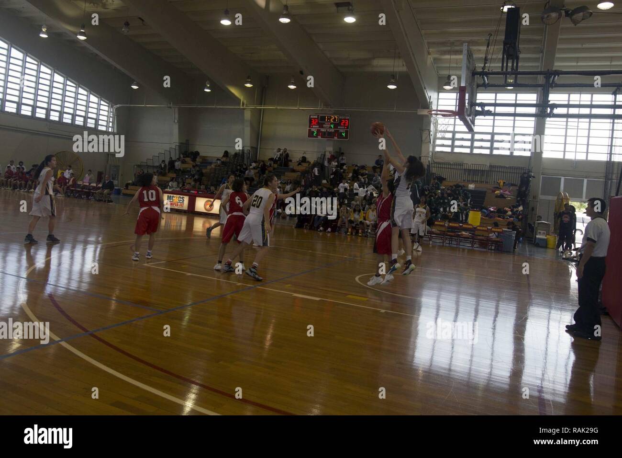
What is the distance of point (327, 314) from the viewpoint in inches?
208

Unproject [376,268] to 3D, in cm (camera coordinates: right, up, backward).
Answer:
(132, -80, -930)

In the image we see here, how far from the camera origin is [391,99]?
25.1 meters

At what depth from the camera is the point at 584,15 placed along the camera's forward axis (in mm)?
12398

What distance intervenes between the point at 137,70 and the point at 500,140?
63.2ft

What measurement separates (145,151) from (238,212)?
2553 cm

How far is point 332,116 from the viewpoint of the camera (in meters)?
24.2

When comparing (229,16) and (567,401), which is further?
(229,16)

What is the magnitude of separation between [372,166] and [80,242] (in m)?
18.6

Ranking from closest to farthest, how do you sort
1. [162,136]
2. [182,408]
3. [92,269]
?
[182,408] → [92,269] → [162,136]

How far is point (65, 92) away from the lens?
89.6 feet

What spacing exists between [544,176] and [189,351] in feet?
77.6

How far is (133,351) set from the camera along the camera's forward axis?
357 centimetres

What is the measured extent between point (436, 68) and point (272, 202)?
19.6 metres

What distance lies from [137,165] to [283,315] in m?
27.0

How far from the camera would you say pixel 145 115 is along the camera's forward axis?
30.5 meters

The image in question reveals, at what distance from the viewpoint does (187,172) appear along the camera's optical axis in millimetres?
26703

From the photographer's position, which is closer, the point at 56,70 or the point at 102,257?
the point at 102,257

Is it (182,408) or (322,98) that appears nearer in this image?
(182,408)

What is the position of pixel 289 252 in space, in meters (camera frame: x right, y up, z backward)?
(-0.50, -0.54, -10.55)

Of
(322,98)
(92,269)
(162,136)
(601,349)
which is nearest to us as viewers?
(601,349)

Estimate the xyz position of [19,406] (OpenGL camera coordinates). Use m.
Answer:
(-1.63, -0.99, -2.57)
